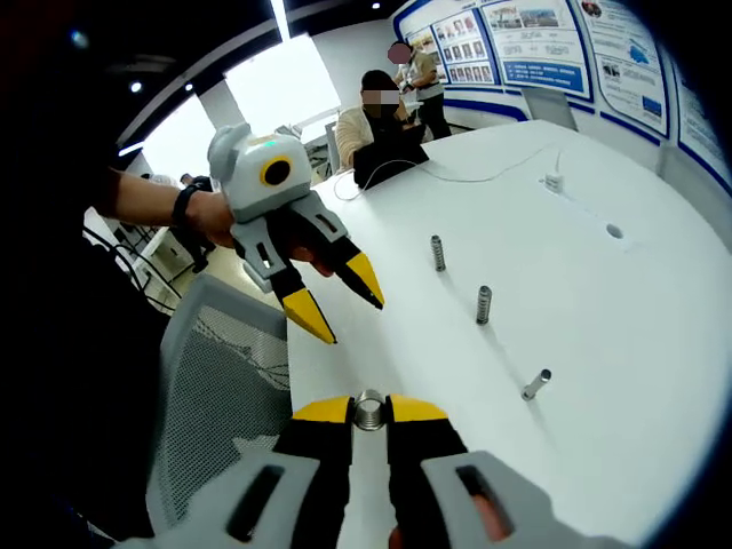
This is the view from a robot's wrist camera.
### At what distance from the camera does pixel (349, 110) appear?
0.992 meters

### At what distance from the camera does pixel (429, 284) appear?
0.332 meters

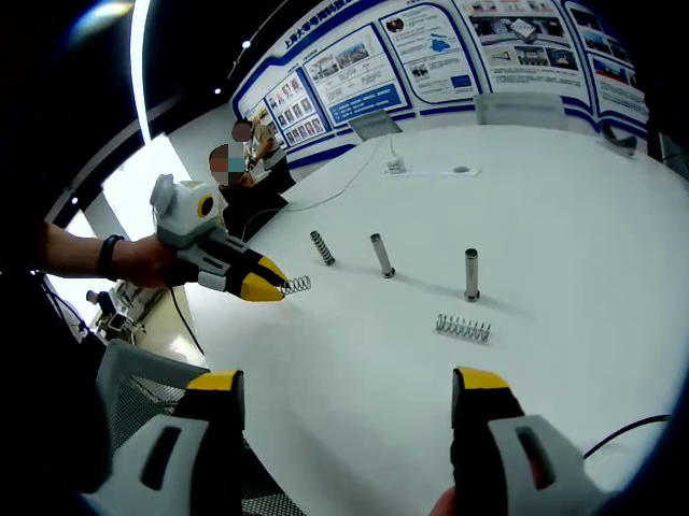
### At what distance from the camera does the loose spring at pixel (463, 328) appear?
0.179 meters

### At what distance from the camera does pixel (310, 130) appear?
2.827 meters

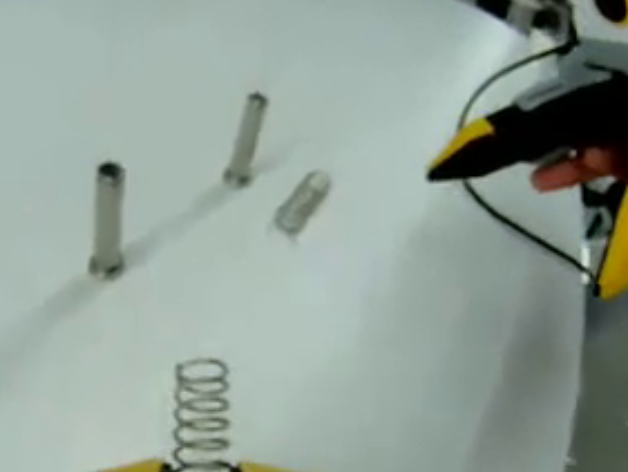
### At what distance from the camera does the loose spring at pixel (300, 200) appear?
0.280 meters

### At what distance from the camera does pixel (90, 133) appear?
0.278 meters

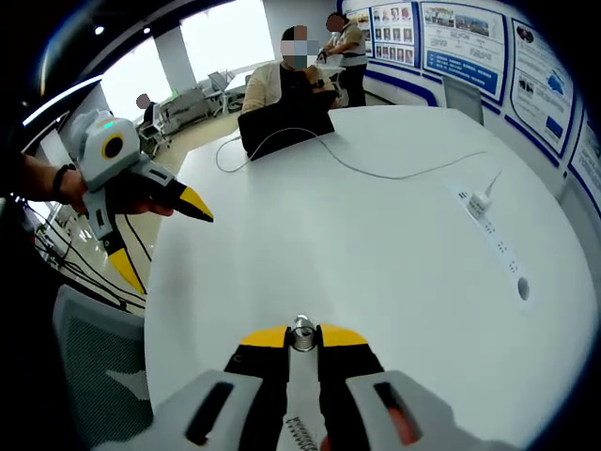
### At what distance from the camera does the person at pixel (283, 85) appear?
0.738 meters

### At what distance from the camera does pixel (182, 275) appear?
0.259 meters

